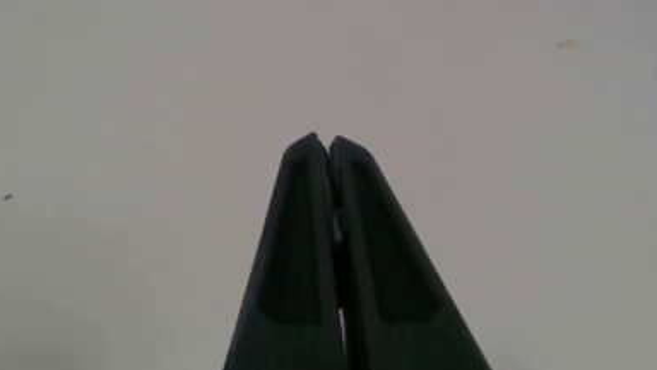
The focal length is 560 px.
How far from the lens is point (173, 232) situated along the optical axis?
31.4 cm

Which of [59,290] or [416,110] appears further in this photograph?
[416,110]

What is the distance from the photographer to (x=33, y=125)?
1.193 feet

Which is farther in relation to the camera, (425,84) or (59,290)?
(425,84)

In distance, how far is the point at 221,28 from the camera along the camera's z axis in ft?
1.493

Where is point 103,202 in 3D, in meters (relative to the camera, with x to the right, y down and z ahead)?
(-0.134, 0.011, 0.324)

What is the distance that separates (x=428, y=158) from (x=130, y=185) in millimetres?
190

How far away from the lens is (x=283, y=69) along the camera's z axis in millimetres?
424

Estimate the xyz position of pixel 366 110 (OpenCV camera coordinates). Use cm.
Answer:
(2.6, -5.3, 39.8)

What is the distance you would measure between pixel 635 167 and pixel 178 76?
12.58 inches

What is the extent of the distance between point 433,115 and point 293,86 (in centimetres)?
10.3

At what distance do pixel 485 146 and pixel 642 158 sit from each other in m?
0.102

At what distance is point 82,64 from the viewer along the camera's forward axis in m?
0.412

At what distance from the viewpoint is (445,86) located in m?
0.419

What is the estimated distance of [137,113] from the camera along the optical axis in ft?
1.243

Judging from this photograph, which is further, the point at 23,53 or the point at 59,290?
the point at 23,53

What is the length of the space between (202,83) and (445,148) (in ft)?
0.593

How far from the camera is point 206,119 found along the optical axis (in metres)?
0.380

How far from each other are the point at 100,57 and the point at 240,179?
0.566 feet

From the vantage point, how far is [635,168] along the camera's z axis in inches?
14.61

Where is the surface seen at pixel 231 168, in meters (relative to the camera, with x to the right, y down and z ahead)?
(-0.062, -0.010, 0.350)
